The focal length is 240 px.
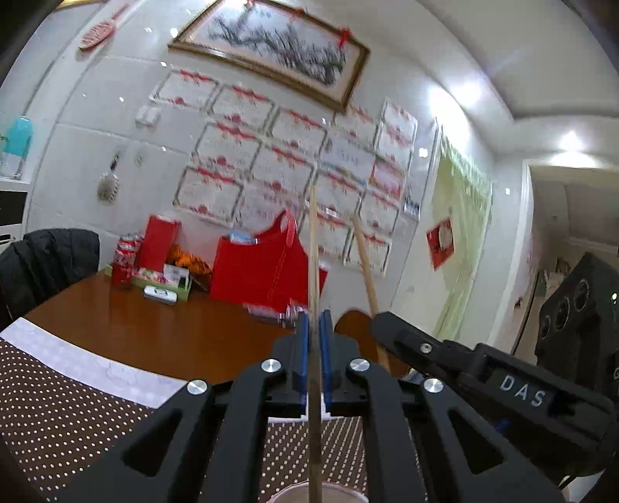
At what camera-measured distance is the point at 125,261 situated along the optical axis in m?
0.501

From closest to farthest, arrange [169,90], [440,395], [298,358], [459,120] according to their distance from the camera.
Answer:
[440,395] < [298,358] < [169,90] < [459,120]

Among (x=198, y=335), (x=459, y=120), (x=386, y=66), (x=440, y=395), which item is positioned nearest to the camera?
(x=440, y=395)

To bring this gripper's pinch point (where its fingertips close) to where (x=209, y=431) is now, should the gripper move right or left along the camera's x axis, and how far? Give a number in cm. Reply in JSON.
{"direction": "left", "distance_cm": 3.3}

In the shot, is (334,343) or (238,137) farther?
(238,137)

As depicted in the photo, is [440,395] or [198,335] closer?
[440,395]

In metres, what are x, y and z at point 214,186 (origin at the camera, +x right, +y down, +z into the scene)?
(-0.393, -0.293, 0.874)

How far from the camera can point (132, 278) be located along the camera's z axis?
0.551 m

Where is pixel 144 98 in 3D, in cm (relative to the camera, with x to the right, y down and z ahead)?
(-72.0, -68.8, 65.6)

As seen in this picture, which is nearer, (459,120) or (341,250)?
(341,250)

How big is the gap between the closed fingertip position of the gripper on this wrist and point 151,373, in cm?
31.8

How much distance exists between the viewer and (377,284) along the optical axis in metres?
1.289

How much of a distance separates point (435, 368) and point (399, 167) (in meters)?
1.354

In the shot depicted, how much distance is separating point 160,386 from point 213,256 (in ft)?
2.317

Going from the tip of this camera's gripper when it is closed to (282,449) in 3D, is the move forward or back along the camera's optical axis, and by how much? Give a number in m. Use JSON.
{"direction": "forward", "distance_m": 0.110}

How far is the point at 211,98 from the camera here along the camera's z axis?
0.786 metres

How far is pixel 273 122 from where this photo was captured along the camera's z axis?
3.004 feet

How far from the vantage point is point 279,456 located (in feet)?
0.738

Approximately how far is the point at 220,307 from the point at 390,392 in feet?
2.353

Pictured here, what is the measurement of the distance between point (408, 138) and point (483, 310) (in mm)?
1566

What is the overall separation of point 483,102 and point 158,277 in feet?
7.998

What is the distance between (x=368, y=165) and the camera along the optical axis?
1143 millimetres

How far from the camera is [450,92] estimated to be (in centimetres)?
138.0

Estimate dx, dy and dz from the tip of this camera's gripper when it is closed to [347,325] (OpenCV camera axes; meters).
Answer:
(0.152, 0.251, 0.862)

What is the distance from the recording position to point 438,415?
0.053 meters

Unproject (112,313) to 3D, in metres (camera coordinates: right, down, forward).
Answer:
(-0.426, 0.116, 0.366)

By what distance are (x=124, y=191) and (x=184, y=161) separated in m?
0.284
